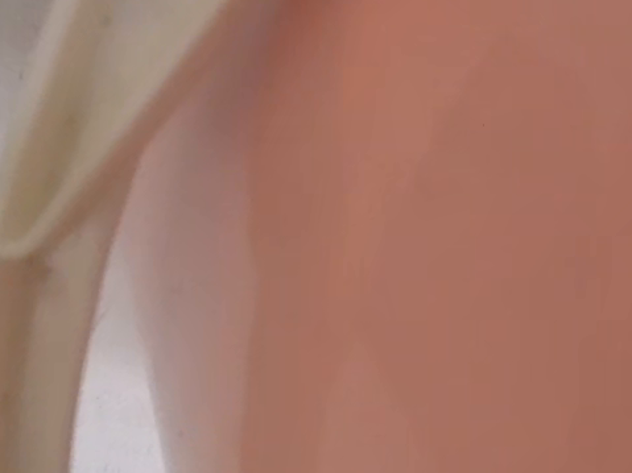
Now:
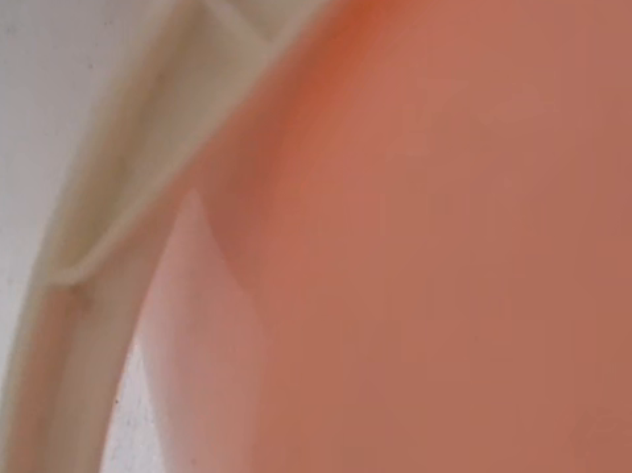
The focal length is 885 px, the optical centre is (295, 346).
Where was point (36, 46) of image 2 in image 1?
out of view
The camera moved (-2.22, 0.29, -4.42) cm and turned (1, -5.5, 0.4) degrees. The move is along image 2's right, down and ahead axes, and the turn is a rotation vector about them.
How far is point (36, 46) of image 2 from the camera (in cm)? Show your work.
In image 1: out of view, so can't triangulate
Depth by eye ~ 25.8 cm
